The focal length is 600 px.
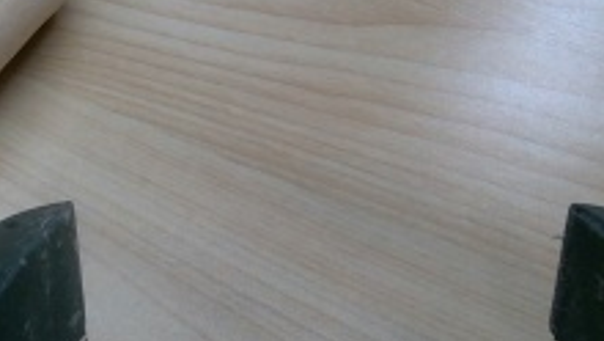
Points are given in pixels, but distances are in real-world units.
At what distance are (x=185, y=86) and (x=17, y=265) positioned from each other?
0.10 metres

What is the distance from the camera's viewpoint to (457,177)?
14.7 cm

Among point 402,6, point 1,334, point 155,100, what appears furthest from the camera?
point 402,6

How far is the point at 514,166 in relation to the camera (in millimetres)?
151

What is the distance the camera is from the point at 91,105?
6.11 inches

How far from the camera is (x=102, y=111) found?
15.4 cm

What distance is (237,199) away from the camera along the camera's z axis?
13.8cm

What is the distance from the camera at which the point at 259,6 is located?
187 millimetres

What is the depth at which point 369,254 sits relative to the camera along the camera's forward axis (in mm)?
131

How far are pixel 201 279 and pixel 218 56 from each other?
0.236 feet

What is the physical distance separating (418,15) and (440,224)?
0.259 ft

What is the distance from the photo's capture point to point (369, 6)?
19.0cm

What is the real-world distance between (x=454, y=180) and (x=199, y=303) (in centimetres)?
6.8

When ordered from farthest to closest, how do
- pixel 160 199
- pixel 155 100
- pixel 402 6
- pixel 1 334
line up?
1. pixel 402 6
2. pixel 155 100
3. pixel 160 199
4. pixel 1 334

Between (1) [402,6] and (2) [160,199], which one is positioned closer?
(2) [160,199]

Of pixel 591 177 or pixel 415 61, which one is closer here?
pixel 591 177

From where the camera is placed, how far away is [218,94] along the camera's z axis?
0.16 meters

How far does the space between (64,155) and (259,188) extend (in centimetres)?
4.9

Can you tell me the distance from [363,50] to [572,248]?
9.9cm

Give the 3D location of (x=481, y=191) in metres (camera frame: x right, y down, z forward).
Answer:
(0.043, 0.005, 0.145)

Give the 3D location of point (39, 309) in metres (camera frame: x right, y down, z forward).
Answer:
(-0.036, 0.019, 0.080)

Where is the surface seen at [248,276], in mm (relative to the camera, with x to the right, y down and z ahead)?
(-11, 22, 125)

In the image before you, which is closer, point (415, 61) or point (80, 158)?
point (80, 158)
